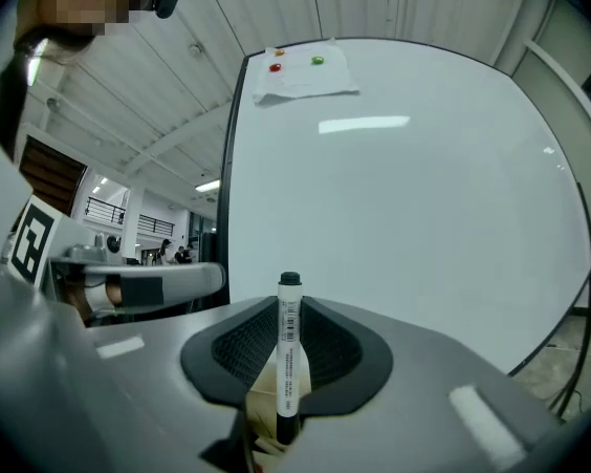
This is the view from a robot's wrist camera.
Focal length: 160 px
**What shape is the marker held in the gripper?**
It is a straight, slim cylinder.

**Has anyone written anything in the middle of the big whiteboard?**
No, it's blank there.

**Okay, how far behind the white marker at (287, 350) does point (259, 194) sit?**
3.9 inches

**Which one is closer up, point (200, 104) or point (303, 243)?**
Point (303, 243)

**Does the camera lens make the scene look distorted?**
Yes, the wide-angle view visibly bends straight edges, such as the sides of the whiteboard.

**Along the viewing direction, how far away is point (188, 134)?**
56.7 inches

